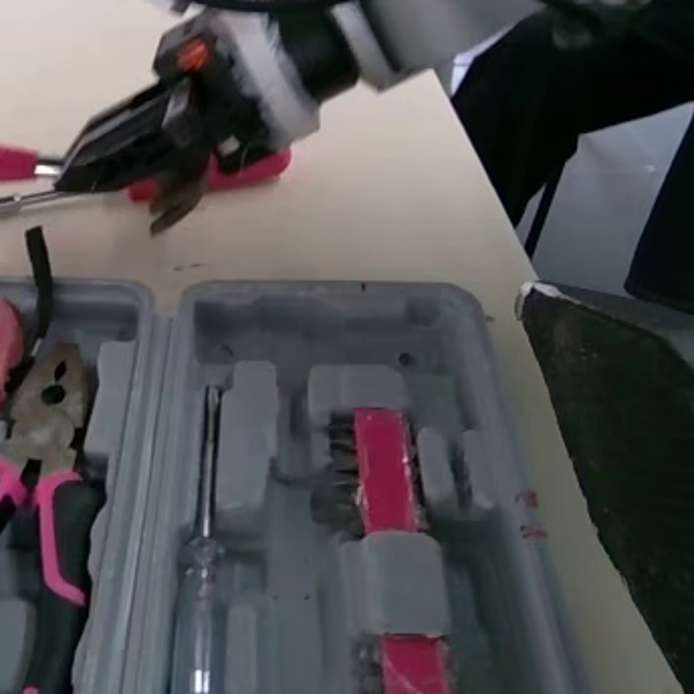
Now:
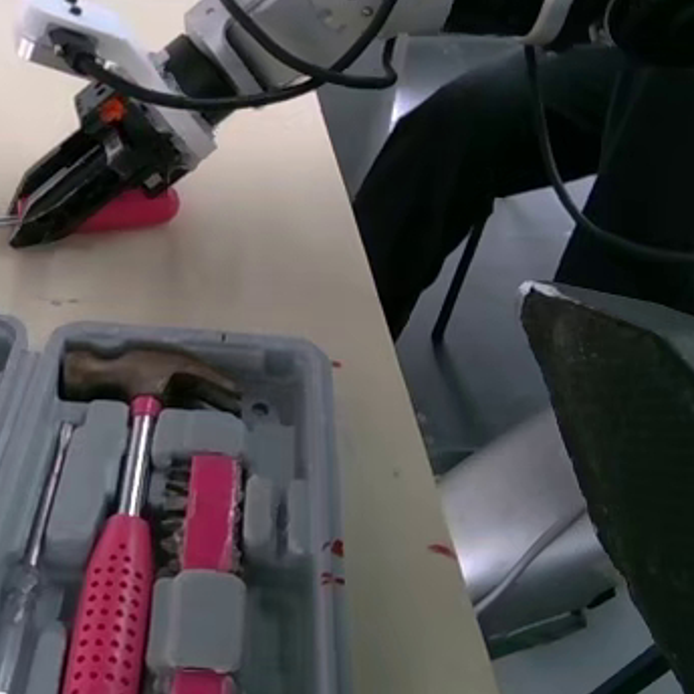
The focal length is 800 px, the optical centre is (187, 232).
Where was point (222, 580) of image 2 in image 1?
[414, 539]
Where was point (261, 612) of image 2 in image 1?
[454, 571]
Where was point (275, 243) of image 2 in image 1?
[396, 188]
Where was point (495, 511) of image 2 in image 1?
hidden
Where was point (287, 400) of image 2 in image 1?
[436, 348]
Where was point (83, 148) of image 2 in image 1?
moved
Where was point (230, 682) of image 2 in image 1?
[443, 647]
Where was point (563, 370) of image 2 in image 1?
on the gripper
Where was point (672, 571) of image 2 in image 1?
on the gripper
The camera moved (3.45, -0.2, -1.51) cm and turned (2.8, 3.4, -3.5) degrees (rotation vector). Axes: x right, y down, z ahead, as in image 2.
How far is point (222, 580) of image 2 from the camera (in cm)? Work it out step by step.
Same point in image 1: (414, 539)
Lens distortion: small
Without the rotation = (414, 539) rotated by (-2.8, -3.4, 3.5) degrees = (347, 592)
Parallax in x = 347 - 222 = 125 px
Pixels from centre = 347 - 187 = 160 px
Depth = (focal length × move right - pixels from centre × move ahead) / parallax = (800 × 3.45 - 160 × (-1.51)) / 125 = (2760 - (-241.6)) / 125 = 3001.6 / 125 = 24.0 cm
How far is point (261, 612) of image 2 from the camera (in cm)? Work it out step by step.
Same point in image 1: (454, 571)
Lens distortion: small
Without the rotation = (454, 571) rotated by (-2.8, -3.4, 3.5) degrees = (385, 626)
Parallax in x = 385 - 261 = 124 px
Pixels from centre = 385 - 187 = 198 px
Depth = (focal length × move right - pixels from centre × move ahead) / parallax = (800 × 3.45 - 198 × (-1.51)) / 124 = (2760 - (-298.98)) / 124 = 3058.98 / 124 = 24.7 cm
